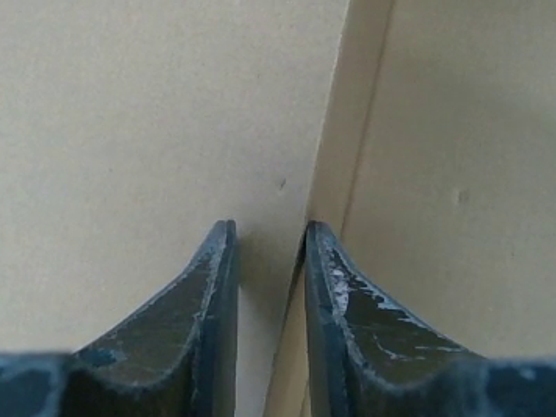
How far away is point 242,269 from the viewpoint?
0.161 m

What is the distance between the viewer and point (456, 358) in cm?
7.5

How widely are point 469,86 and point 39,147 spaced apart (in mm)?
138

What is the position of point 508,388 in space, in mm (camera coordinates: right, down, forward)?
(13, 10, 34)

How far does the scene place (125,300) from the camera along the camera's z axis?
180 mm

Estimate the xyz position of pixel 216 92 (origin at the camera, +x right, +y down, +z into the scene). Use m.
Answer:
(-0.017, -0.033, 0.169)

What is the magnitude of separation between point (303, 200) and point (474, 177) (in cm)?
5.6

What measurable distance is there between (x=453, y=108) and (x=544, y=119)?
0.025m

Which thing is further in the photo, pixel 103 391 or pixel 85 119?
pixel 85 119

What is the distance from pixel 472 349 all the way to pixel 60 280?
0.125 metres

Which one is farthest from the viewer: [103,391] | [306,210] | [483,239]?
[483,239]

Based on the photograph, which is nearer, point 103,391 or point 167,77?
point 103,391

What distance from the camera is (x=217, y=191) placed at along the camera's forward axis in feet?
0.550

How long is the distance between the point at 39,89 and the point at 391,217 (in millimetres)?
122

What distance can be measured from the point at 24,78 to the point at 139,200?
2.58 inches

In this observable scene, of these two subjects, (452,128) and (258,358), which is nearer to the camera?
(258,358)

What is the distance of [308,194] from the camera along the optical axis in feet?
0.515

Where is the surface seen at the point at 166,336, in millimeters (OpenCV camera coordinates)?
(-15, 17, 84)

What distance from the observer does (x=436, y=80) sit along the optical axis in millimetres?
183

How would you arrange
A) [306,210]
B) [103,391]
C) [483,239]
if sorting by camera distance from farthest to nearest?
[483,239], [306,210], [103,391]

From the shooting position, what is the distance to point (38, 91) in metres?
0.200

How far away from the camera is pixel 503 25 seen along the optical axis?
17.5 centimetres

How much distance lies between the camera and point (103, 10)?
0.619ft
